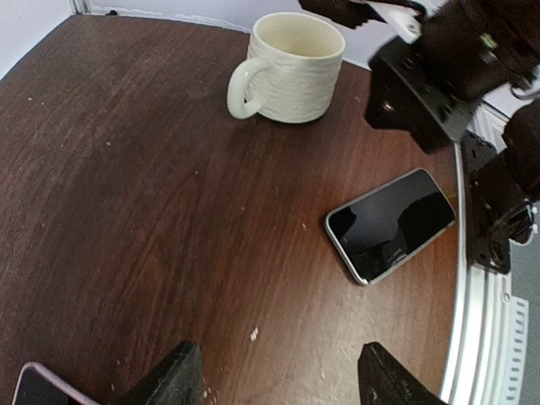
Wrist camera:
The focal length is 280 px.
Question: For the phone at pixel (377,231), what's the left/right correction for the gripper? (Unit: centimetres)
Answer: right 9cm

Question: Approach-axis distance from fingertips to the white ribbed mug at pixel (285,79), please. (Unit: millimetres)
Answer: 205mm

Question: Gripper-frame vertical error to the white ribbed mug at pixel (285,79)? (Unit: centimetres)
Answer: up 10cm

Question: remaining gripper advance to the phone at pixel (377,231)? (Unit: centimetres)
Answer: 16cm

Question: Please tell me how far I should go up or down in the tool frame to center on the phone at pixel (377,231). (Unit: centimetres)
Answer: down 3cm

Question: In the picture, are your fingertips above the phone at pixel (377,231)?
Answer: no

